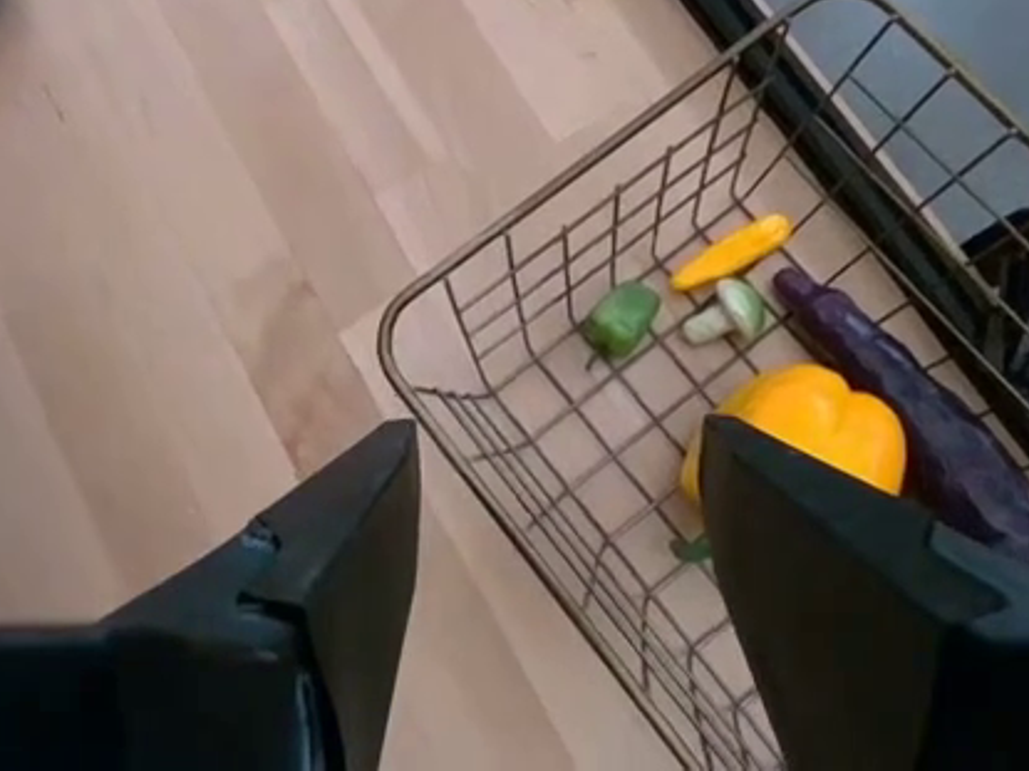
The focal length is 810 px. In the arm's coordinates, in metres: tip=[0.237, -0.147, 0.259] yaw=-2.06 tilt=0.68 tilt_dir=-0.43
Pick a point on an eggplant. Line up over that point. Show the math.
Eggplant: pixel (913, 425)
Spot straight below the gripper: (524, 554)
Offset right in the image ≈ 0.158 m
Offset up in the image ≈ 0.049 m
Image right, in the arm's axes = (cos(yaw), sin(yaw)) = (cos(-2.06), sin(-2.06)) = (-0.470, -0.883)
Image up, in the arm's axes = (-sin(yaw), cos(yaw)) = (0.883, -0.470)
Move = offset right × image right + offset up × image up = 0.158 × (-0.470, -0.883) + 0.049 × (0.883, -0.470) = (-0.031, -0.163) m
Goal = tip + move = (0.237, -0.147) + (-0.031, -0.163) = (0.206, -0.310) m
Length of the move = √((-0.031)² + (-0.163)²) = 0.166 m
Lined up to begin with (within 0.02 m)? 0.166 ≥ 0.02, so no
